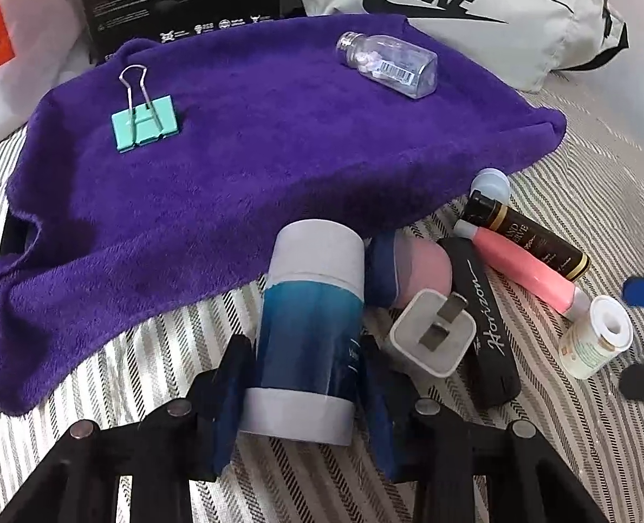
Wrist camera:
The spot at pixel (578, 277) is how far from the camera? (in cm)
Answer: 14.0 centimetres
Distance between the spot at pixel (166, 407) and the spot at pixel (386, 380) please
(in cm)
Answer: 6.1 centimetres
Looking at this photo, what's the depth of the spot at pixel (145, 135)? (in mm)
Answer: 176 millimetres
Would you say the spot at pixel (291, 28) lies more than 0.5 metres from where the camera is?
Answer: No
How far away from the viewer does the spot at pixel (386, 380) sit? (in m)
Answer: 0.090 metres
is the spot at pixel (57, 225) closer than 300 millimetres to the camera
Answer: Yes
